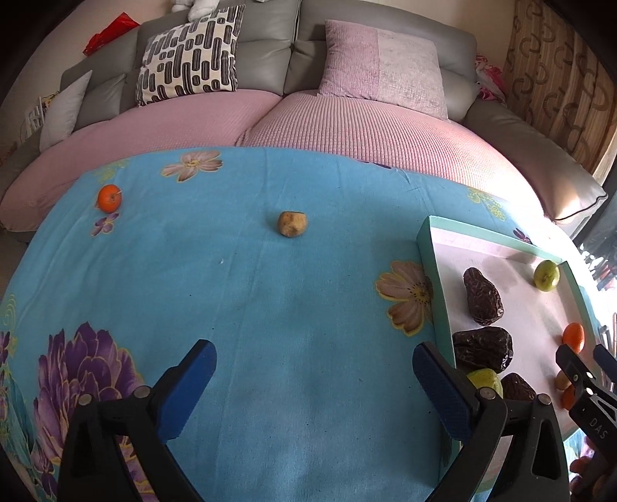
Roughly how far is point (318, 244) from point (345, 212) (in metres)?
0.054

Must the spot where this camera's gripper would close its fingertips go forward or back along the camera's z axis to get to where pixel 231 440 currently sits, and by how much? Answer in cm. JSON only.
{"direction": "back", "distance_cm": 2.1}

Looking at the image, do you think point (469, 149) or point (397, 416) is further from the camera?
point (469, 149)

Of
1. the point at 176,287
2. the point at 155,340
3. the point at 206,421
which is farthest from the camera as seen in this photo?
the point at 176,287

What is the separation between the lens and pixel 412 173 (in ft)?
0.977

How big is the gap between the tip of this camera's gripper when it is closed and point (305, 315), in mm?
36

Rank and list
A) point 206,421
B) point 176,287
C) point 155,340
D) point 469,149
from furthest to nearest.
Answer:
point 469,149 > point 176,287 > point 155,340 > point 206,421

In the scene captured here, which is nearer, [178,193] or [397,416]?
[397,416]

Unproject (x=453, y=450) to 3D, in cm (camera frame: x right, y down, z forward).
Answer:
(8.5, 10.8, 9.4)

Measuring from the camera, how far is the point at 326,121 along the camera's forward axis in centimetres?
38.6

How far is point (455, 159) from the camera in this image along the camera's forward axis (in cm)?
36.4

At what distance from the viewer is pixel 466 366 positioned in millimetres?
136

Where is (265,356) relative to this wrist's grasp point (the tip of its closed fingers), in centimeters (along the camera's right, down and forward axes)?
(-3.1, 2.0, 1.5)

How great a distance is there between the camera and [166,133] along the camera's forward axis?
14.15 inches

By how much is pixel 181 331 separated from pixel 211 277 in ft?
0.163

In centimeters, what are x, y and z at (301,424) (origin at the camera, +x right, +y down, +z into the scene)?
(-0.7, 9.1, 12.1)

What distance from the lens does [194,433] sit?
10.8 centimetres

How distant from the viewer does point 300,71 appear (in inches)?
24.18

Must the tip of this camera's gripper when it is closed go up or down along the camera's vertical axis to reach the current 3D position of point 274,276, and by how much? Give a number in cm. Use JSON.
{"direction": "up", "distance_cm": 3.2}

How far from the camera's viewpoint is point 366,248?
0.209 m

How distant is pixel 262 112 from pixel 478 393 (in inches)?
27.42

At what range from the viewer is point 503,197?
348 mm

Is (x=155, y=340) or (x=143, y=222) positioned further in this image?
(x=143, y=222)

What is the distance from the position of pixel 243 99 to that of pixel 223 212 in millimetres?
541

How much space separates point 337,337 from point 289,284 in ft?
0.178

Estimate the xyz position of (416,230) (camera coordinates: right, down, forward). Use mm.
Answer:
(109, -44, 230)

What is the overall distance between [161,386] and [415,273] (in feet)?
0.664
